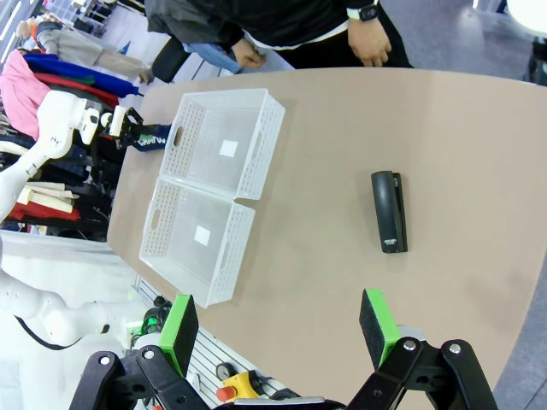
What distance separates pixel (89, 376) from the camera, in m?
~0.074 metres

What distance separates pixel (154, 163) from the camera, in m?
~0.892 metres

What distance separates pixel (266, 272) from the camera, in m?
~0.577 metres

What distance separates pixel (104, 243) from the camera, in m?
~2.350 metres

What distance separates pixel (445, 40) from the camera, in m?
~1.234 metres

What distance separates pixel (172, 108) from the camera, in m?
~0.882 metres

